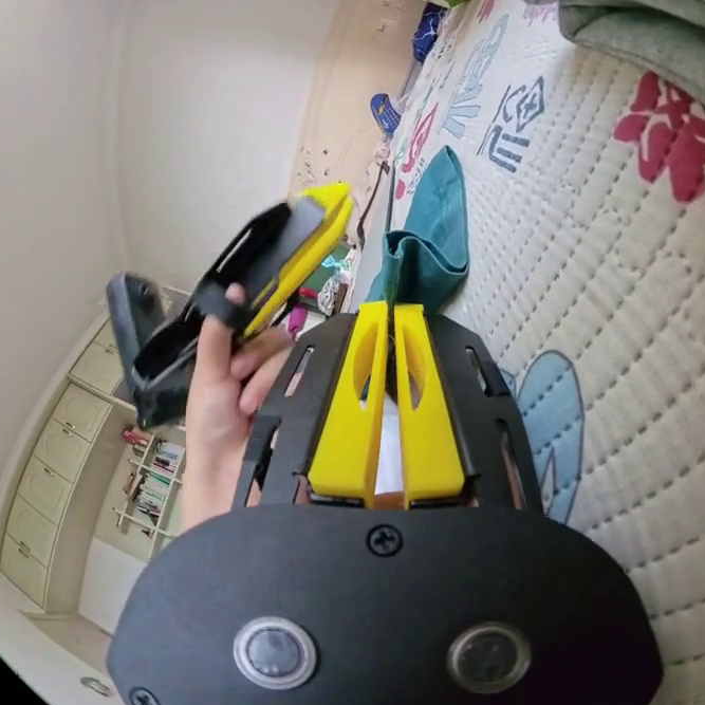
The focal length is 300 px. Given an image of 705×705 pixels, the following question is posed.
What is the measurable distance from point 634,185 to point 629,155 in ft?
0.065

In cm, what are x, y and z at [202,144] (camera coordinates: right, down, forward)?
(-159.7, -203.3, 236.7)

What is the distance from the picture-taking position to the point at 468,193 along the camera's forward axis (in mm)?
296

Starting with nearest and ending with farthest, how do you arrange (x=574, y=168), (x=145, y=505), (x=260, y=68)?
(x=574, y=168) < (x=260, y=68) < (x=145, y=505)

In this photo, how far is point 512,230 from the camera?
0.201 metres

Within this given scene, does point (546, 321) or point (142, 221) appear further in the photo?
point (142, 221)

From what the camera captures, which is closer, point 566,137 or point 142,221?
point 566,137

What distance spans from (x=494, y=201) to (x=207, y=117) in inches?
128.40

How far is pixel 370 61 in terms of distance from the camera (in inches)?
67.39

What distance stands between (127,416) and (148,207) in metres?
2.479

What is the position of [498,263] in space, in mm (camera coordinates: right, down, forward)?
(119, -70, 217)

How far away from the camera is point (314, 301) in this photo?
10.145ft

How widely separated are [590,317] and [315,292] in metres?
2.937

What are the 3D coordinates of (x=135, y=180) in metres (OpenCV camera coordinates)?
(-2.598, -1.873, 2.602)

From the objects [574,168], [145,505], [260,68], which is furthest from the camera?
[145,505]

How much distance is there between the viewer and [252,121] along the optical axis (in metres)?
2.208

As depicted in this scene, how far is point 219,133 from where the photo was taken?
229.3 cm

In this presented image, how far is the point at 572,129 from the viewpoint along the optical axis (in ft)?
0.420

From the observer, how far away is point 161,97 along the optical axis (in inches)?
76.66

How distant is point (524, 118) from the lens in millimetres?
185

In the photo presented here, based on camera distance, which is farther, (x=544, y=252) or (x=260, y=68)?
(x=260, y=68)

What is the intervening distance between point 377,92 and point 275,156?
115.9 centimetres

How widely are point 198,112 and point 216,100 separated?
0.760ft
